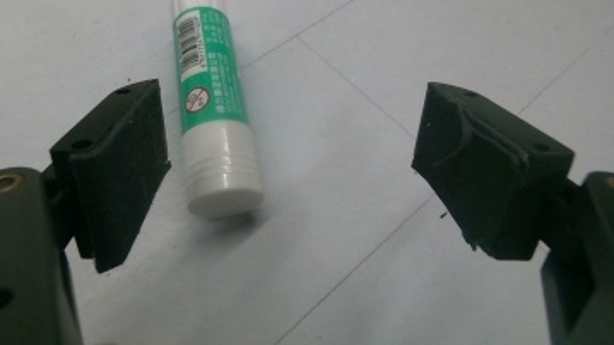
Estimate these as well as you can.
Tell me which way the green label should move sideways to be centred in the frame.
right

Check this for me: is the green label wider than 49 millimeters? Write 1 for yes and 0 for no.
0

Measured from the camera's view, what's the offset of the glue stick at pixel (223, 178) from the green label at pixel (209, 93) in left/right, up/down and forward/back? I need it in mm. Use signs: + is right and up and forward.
(+7, -28, -15)

